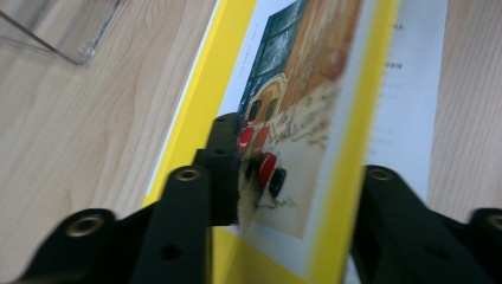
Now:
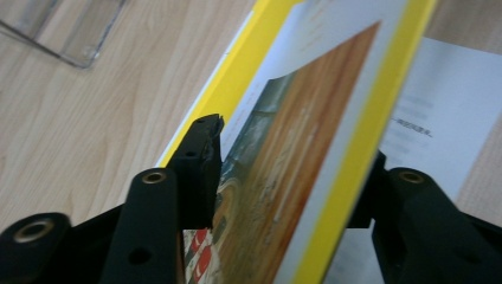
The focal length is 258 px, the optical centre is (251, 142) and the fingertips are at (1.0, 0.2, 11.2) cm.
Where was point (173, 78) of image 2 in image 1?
[175, 67]
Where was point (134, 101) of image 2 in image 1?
[135, 92]
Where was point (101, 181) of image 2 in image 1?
[102, 173]
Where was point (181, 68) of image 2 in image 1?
[182, 57]
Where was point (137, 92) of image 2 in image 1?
[138, 84]
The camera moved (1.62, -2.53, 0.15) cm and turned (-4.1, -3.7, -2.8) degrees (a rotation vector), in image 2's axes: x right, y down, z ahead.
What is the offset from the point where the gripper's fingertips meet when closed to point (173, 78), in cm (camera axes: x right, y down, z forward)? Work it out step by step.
Match in image 1: (175, 67)
Lens distortion: small
With the camera's turn undone = (175, 67) rotated by (4.1, 3.7, 2.8) degrees = (195, 45)
Shift in y = 45 - 78 = -33 px
Pixels from centre = 45 - 142 = -97 px
Depth = (focal length · move down - pixels from centre · move ahead) / shift = (258 · (-2.53) - (-97) · 0.15) / (-33) = (-652.74 - (-14.55)) / (-33) = -638.19 / (-33) = 19.3 cm
Right of the camera = (x - centre x) · depth / focal length = (173 - 251) · 19.3 / 258 = -5.8 cm
Down from the camera = (y - centre y) · depth / focal length = (78 - 142) · 19.3 / 258 = -4.8 cm
Offset = (right, down, depth) - fingertips = (-5.8, -4.8, 19.3) - (1.0, 0.2, 11.2) = (-6.8, -5.0, 8.1) cm
Would closing now pinch that exact spot? no
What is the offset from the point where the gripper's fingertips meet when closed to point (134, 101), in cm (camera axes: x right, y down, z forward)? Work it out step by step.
Match in image 1: (135, 92)
Lens distortion: small
With the camera's turn undone = (135, 92) rotated by (4.1, 3.7, 2.8) degrees = (156, 69)
Shift in y = 69 - 101 = -32 px
Pixels from centre = 69 - 142 = -73 px
Depth = (focal length · move down - pixels from centre · move ahead) / shift = (258 · (-2.53) - (-73) · 0.15) / (-32) = (-652.74 - (-10.95)) / (-32) = -641.79 / (-32) = 20.1 cm
Right of the camera = (x - centre x) · depth / focal length = (134 - 251) · 20.1 / 258 = -9.1 cm
Down from the camera = (y - centre y) · depth / focal length = (101 - 142) · 20.1 / 258 = -3.2 cm
Offset = (right, down, depth) - fingertips = (-9.1, -3.2, 20.1) - (1.0, 0.2, 11.2) = (-10.1, -3.4, 8.9) cm
Would closing now pinch that exact spot? no
